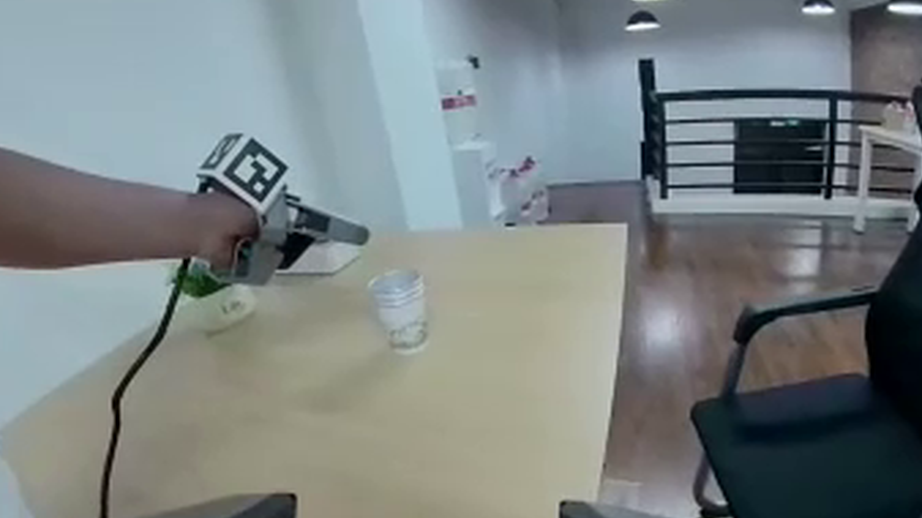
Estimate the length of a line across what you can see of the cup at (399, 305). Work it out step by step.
Real size ≈ 10.3 cm
Edge pixels: (399, 271), (399, 347)
Size in pixels = 347 - 271 = 76 px
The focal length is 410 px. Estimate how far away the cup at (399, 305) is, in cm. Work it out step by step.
Distance from the camera = focal length * real size / size in pixels = 410 * 10.3 / 76 = 55.6 cm
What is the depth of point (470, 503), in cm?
34.3
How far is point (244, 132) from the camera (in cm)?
107.6
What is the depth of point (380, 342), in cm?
61.3
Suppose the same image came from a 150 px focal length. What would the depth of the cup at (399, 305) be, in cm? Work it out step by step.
Distance from the camera = focal length * real size / size in pixels = 150 * 10.3 / 76 = 20.3 cm
